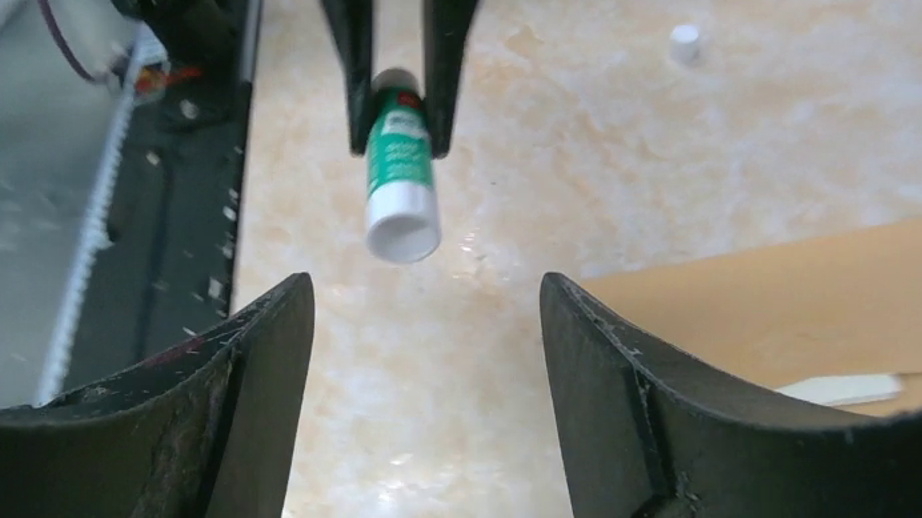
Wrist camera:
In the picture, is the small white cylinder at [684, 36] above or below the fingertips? In the picture, the small white cylinder at [684, 36] is above the fingertips.
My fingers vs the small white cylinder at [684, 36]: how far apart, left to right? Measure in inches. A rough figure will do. 7 in to the right or so.
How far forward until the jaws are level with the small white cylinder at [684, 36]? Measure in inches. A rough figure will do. Roughly 12 in ahead of the tips.
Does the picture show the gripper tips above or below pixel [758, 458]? The gripper tips appear above pixel [758, 458] in the picture.
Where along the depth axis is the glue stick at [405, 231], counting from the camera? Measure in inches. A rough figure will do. About 6 in.
